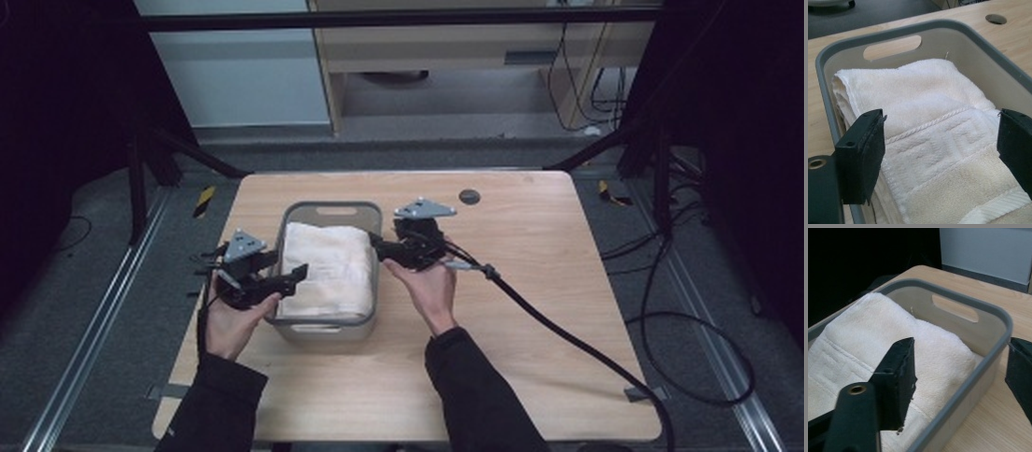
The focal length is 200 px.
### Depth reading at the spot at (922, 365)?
Approx. 21.1 centimeters.

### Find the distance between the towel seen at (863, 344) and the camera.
Approx. 22.5 centimeters.

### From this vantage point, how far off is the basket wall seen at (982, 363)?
Approx. 17.3 centimeters.

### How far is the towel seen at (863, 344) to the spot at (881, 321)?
Approx. 4.0 centimeters.

